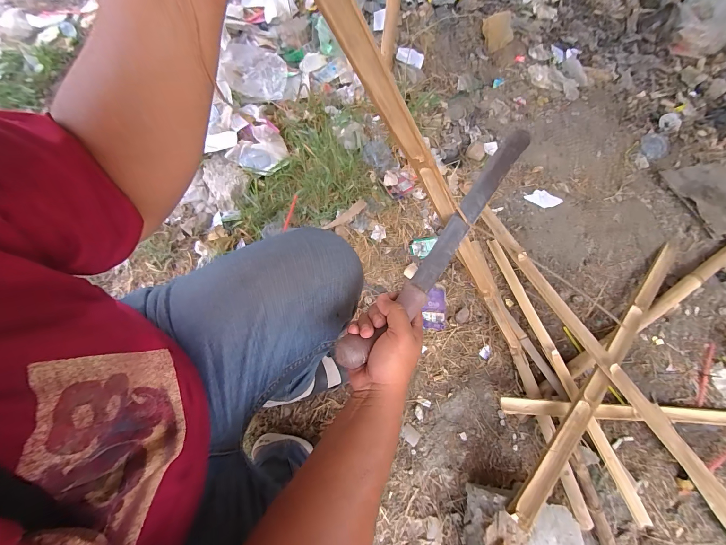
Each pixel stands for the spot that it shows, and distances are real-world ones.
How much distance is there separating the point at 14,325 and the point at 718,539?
1143 mm

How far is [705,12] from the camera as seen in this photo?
1.199 meters

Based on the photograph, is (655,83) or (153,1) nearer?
(153,1)

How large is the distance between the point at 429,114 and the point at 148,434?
3.685 ft

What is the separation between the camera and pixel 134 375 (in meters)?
0.270

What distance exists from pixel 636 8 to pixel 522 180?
1121 mm

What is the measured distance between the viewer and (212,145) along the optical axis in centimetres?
96.3

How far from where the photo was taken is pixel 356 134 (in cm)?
98.9

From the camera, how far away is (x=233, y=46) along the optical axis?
3.614 feet

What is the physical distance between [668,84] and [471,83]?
0.775 metres

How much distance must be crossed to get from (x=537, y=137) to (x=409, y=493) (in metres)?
1.121

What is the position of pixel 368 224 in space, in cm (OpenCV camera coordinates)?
(1.8, -14.3, 91.1)

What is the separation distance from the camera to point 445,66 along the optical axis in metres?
1.125

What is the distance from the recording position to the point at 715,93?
3.789ft

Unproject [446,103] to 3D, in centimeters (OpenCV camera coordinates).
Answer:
(29.4, -59.5, 107.8)

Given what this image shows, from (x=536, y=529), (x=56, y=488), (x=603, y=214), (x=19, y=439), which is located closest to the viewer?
(x=19, y=439)

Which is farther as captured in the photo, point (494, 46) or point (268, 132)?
point (494, 46)

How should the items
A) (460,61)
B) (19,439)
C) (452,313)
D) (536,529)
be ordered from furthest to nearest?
(460,61)
(452,313)
(536,529)
(19,439)

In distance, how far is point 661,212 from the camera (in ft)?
3.037

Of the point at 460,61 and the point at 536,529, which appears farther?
the point at 460,61

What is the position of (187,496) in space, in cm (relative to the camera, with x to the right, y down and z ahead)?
(-16.1, 20.6, 28.1)

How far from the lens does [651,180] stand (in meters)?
0.980

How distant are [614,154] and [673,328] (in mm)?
575
